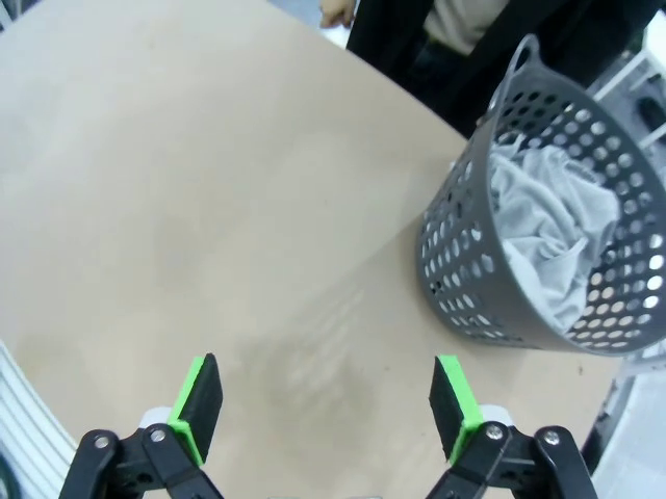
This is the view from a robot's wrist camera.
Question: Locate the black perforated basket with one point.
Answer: <489, 282>

